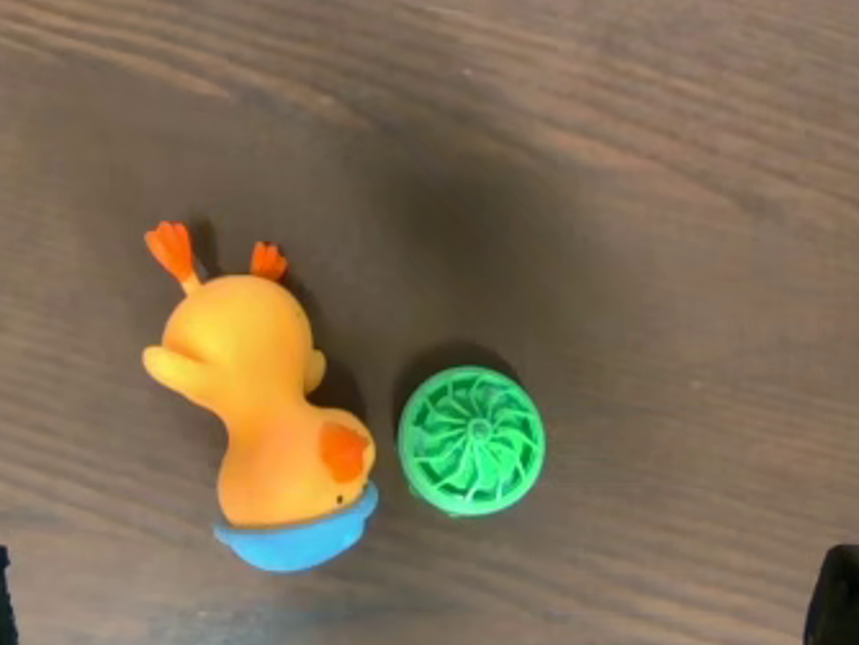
**When the orange rubber duck is moved to the green ball, does it go right or left in the photo?**
right

**Is a finger opening of 3.4 cm wide enough for the green ball?**
no

